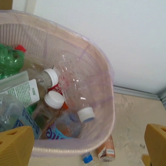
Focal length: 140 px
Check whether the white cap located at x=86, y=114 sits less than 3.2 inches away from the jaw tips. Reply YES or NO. NO.
